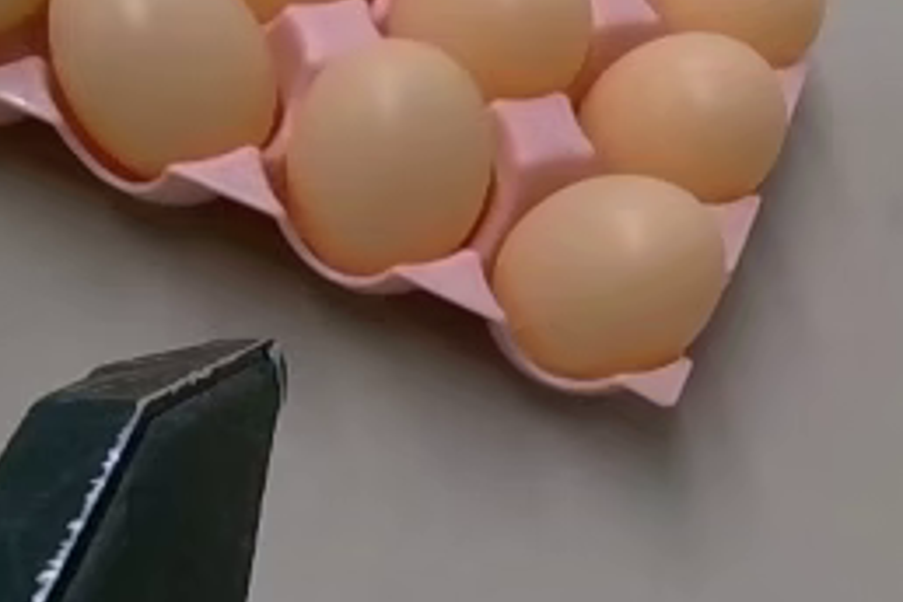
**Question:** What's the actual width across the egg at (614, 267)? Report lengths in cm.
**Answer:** 4.3 centimeters

